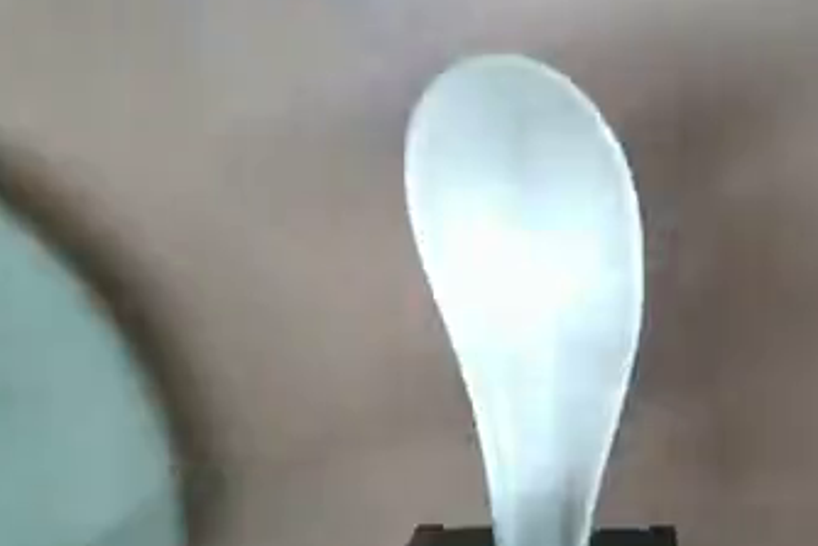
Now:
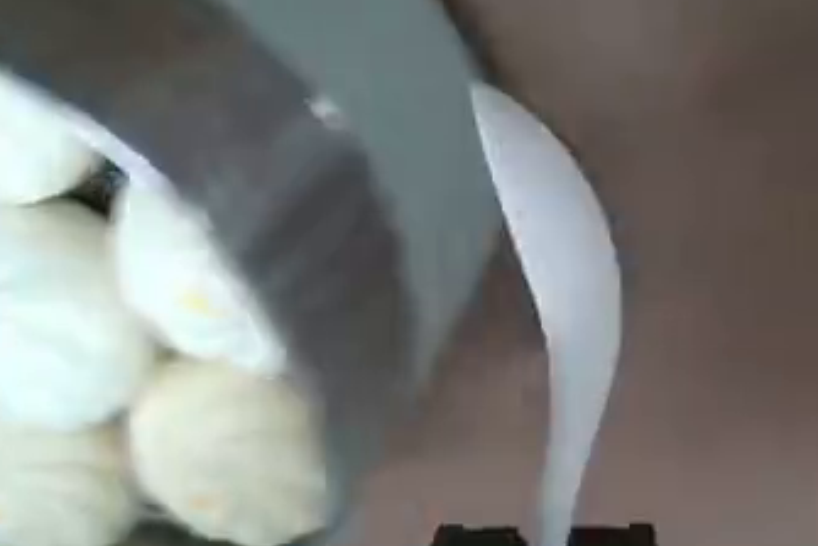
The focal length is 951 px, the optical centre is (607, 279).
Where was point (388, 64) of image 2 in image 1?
out of view
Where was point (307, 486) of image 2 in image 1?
out of view
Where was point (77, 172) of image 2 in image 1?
out of view
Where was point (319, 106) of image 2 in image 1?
out of view
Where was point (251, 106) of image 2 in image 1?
out of view
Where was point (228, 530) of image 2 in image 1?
out of view
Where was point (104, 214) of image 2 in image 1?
out of view
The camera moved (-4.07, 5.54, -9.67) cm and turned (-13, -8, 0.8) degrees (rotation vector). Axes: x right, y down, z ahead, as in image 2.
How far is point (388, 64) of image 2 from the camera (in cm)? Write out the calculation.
Same point in image 1: out of view, so can't triangulate
Depth by eye ≈ 32.5 cm
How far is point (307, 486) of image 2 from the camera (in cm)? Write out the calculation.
Same point in image 1: out of view, so can't triangulate
Depth by eye ≈ 32.0 cm
